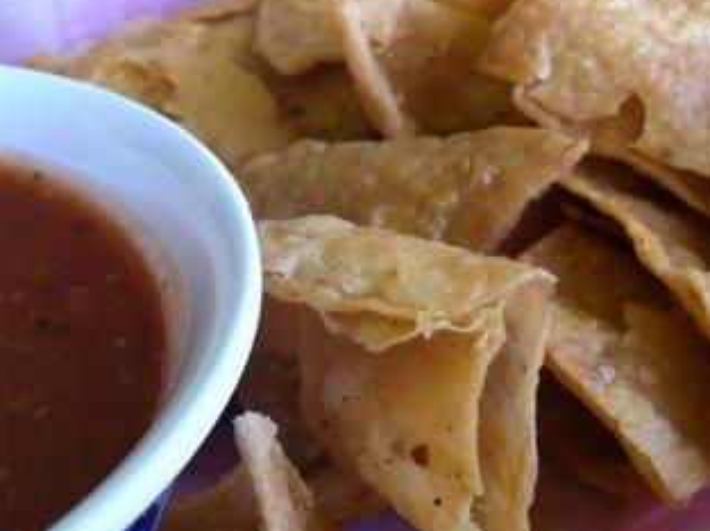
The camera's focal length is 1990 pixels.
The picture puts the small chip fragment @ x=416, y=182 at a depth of 31.3 centimeters.
